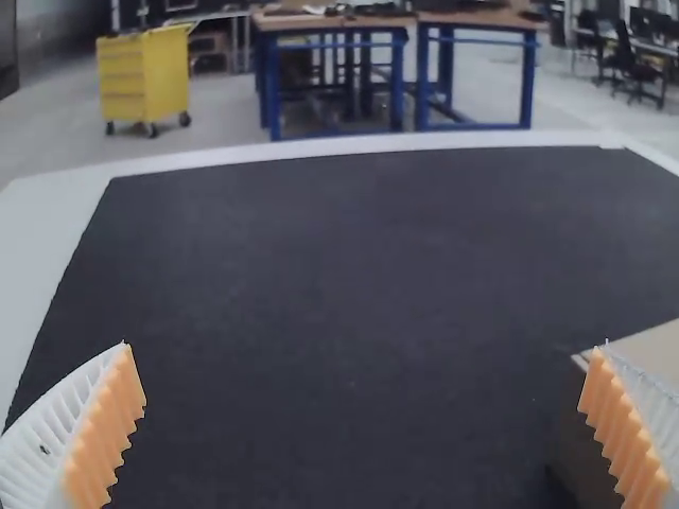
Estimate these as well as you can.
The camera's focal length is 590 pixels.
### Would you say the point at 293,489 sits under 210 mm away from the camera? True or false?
false

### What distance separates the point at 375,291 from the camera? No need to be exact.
566 mm

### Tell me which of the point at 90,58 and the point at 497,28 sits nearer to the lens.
the point at 497,28

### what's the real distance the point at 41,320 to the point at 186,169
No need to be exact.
485 mm

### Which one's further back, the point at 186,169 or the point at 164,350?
the point at 186,169

